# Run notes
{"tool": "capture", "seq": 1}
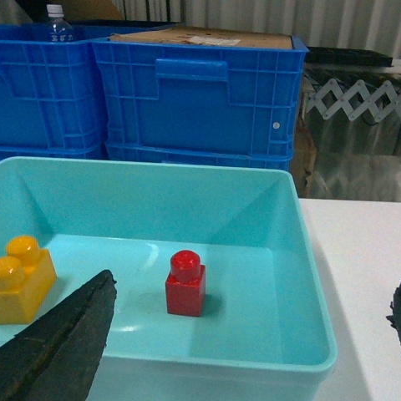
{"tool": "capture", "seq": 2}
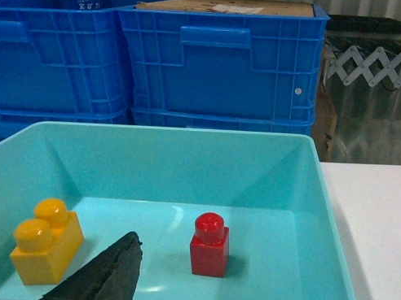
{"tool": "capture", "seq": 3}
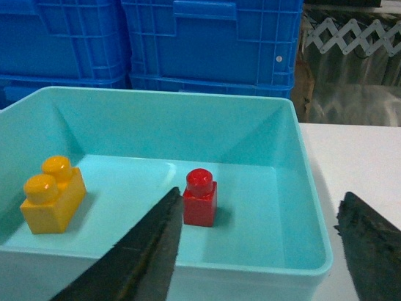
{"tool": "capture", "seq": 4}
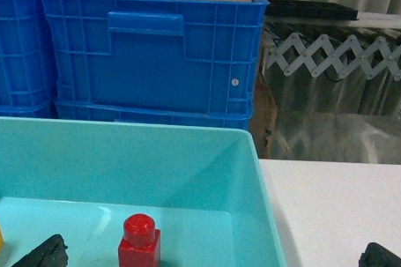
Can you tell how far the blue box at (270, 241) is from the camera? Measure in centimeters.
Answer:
around 22.1cm
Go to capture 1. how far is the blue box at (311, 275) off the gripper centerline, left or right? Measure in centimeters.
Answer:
4.6cm to the right
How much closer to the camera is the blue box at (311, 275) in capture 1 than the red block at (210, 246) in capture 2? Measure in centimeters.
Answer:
7.0cm
